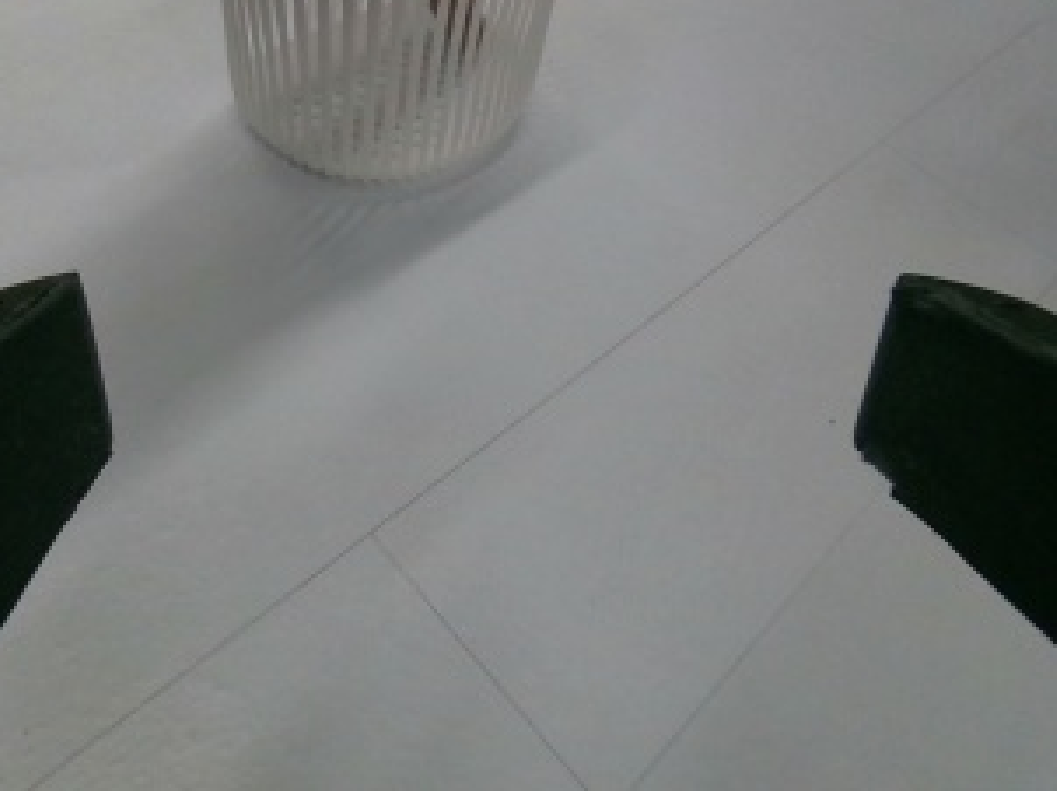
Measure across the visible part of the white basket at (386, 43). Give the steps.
True size ≈ 11.2 cm
Edges: (232, 66), (537, 66)
Apparent size = 537 - 232 = 305 px
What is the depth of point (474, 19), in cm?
23.8
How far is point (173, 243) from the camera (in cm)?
26.3
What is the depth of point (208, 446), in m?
0.224
